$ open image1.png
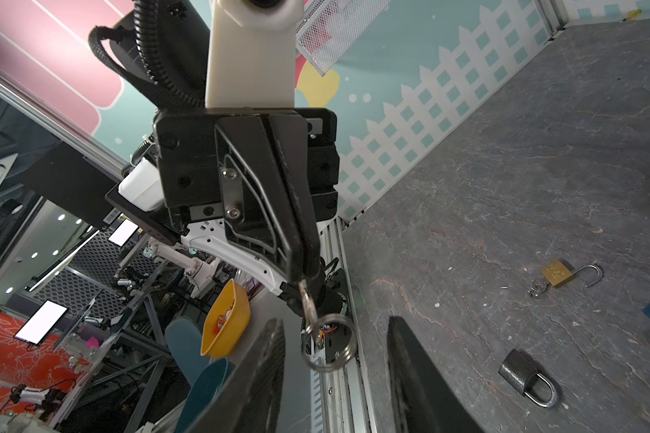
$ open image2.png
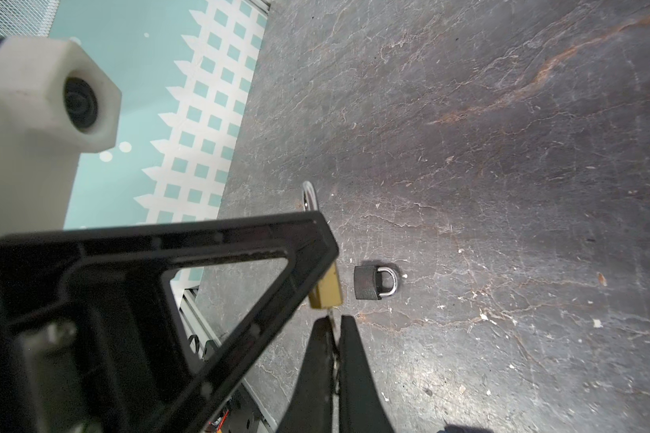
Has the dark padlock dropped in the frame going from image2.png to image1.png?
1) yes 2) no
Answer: 1
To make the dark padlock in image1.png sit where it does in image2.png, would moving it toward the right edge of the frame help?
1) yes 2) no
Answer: 2
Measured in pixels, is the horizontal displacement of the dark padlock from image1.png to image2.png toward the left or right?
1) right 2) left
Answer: 2
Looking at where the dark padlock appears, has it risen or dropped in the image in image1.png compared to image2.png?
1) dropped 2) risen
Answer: 1
